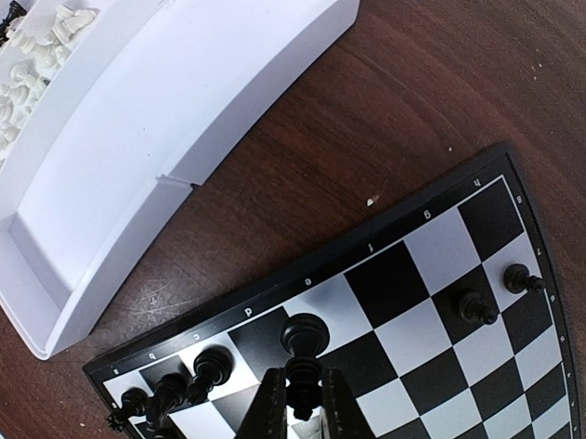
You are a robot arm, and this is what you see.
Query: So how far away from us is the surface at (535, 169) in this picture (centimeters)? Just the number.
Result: 14.8
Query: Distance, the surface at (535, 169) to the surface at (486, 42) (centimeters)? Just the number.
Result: 8.4
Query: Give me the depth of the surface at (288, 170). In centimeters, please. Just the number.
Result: 15.8
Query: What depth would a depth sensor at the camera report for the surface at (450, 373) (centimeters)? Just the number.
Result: 13.8
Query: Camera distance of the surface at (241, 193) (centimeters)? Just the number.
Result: 16.0
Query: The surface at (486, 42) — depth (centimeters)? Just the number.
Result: 14.8
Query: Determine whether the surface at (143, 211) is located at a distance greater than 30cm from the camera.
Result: No
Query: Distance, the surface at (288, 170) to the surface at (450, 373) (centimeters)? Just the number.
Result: 13.7
